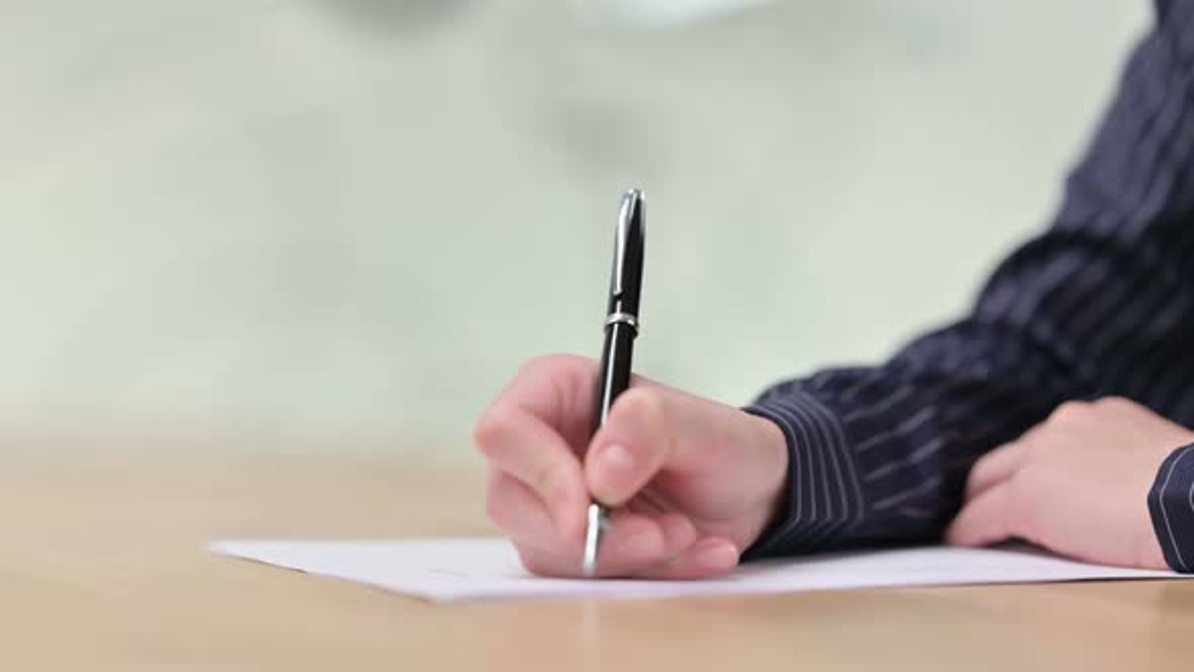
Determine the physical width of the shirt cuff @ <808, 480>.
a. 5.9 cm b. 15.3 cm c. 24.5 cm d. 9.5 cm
a
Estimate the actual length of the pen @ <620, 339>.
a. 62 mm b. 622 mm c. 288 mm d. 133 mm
d
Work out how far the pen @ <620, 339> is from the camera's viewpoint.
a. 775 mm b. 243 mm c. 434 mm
a
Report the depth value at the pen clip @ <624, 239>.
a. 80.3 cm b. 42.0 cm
a
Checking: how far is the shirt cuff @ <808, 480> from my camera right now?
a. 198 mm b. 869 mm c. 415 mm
b
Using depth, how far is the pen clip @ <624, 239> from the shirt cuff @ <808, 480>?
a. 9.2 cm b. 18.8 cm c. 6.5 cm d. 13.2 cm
d
